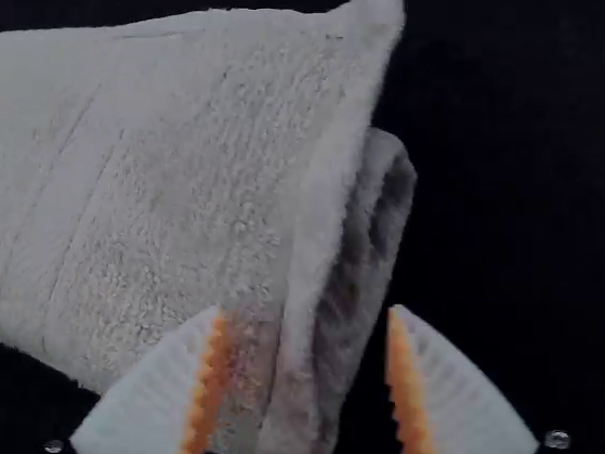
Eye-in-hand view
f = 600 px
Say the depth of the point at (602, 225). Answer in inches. Its depth is about 5.2 in.
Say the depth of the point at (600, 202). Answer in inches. Its depth is about 5.3 in.
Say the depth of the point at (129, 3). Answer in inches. Its depth is about 7.9 in.
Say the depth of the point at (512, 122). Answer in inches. Its depth is about 5.8 in.
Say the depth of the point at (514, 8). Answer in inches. Its depth is about 6.3 in.
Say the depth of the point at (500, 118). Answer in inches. Its depth is about 5.9 in.
